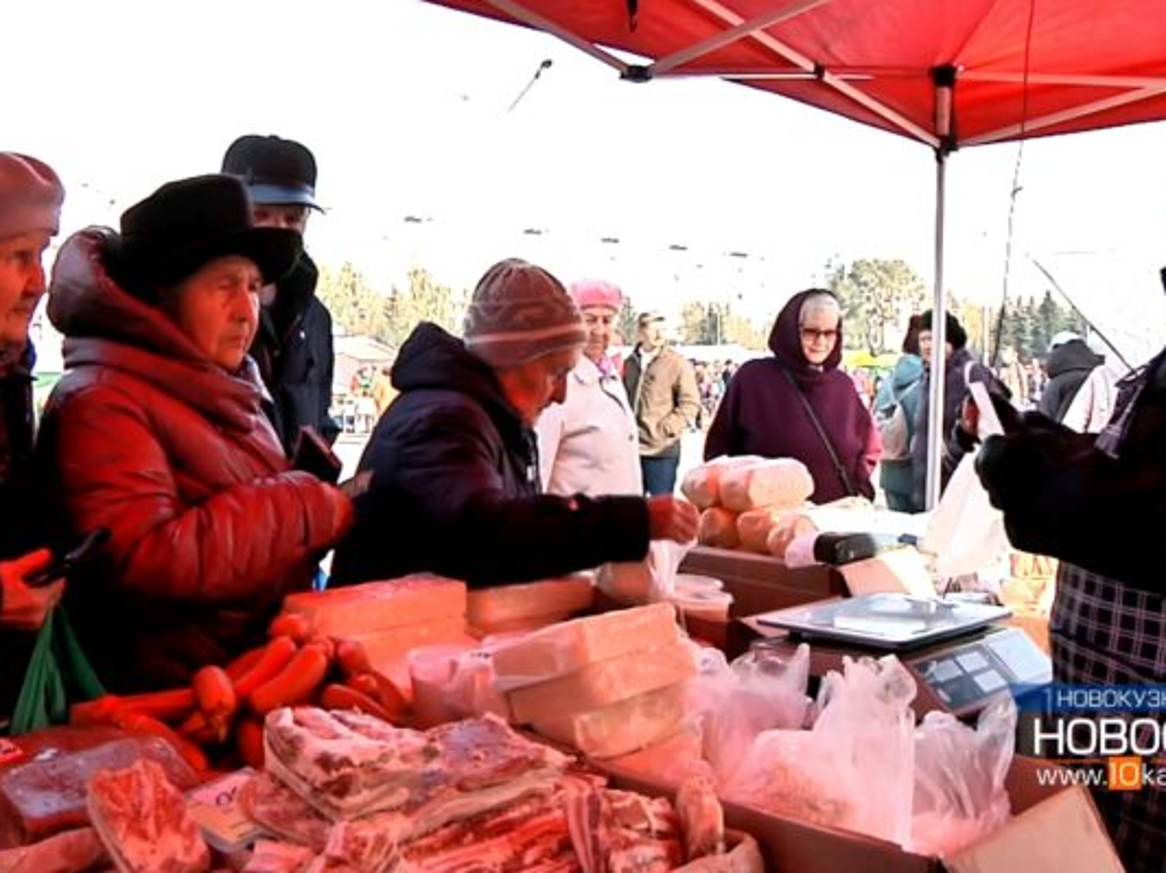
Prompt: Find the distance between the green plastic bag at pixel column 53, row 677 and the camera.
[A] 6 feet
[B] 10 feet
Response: A

